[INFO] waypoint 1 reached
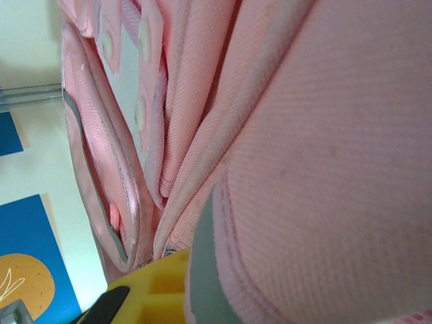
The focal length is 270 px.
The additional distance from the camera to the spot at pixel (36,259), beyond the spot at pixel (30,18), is 0.194 meters.
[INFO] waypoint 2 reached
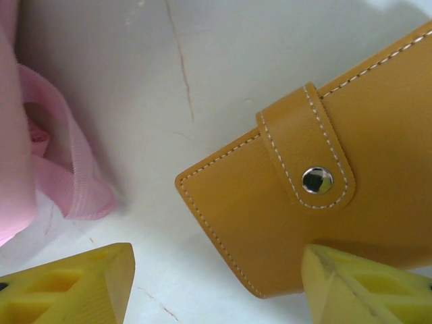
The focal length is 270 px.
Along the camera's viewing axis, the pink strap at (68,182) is 0.150 meters out.
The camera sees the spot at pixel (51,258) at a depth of 0.208 meters.
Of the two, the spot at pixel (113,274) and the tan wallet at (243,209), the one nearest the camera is the spot at pixel (113,274).
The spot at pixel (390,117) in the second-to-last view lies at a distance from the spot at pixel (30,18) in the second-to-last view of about 0.530 meters.
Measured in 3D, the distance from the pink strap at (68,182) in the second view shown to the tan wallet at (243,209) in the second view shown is 0.106 meters.
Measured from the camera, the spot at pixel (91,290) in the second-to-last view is 0.648 meters away.
